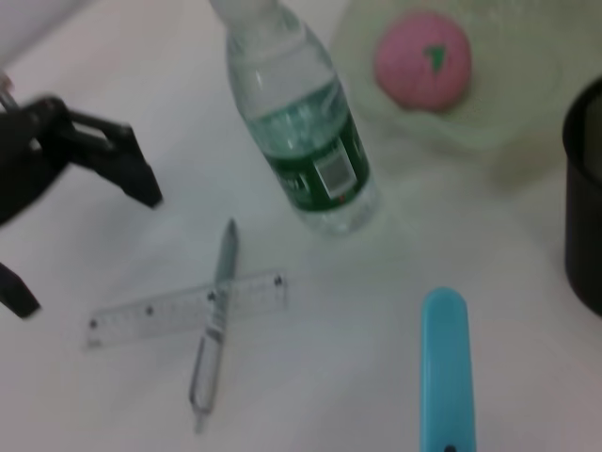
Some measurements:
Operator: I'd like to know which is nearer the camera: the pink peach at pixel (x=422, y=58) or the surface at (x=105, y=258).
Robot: The pink peach at pixel (x=422, y=58)
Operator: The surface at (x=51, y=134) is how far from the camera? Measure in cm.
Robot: Approx. 32.6 cm
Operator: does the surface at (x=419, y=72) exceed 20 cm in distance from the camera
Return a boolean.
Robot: True
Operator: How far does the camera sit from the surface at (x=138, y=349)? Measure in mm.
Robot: Approx. 389 mm
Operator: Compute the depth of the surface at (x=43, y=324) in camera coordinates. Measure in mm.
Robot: Approx. 432 mm
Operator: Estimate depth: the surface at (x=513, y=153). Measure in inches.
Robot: Approx. 14.9 in
